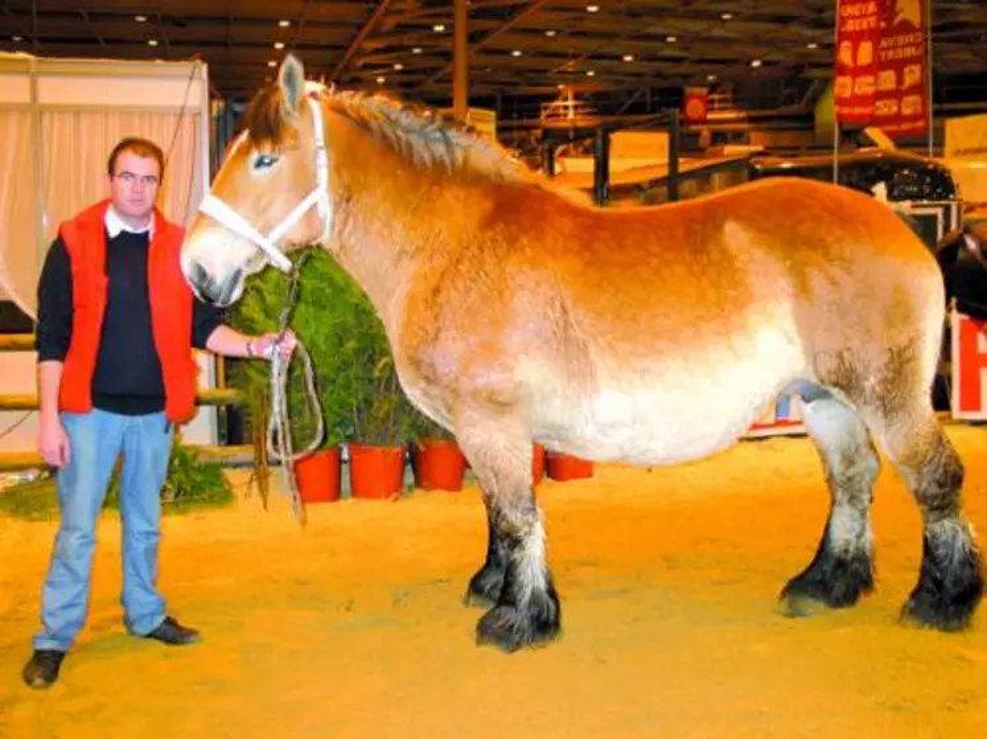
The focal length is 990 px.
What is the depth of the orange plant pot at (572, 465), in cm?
696.5
